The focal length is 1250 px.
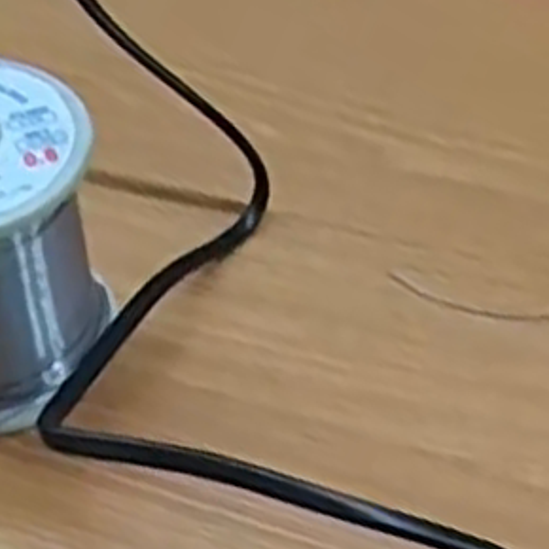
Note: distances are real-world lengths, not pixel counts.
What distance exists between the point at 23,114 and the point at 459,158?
13.9cm

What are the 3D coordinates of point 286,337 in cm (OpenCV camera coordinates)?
(0.3, 1.6, 31.8)

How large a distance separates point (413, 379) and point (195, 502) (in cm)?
6.5

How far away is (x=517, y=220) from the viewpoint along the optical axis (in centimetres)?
34.4

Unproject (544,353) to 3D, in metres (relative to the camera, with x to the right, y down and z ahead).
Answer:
(0.067, 0.020, 0.310)

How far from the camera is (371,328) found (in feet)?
1.048

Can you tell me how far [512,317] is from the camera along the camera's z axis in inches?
12.58

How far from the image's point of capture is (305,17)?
422 mm

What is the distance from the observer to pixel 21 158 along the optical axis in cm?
27.0

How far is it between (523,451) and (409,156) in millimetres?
109

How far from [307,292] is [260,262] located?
0.017 meters

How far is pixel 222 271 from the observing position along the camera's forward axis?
333mm

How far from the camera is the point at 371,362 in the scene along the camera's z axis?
31.2 cm

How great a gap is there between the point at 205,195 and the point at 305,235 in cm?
3.7

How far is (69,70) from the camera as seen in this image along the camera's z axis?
0.403 metres

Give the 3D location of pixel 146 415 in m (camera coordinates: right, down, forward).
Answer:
(-0.030, 0.034, 0.295)

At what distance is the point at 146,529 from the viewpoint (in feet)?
0.894

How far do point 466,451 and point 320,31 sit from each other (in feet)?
0.580
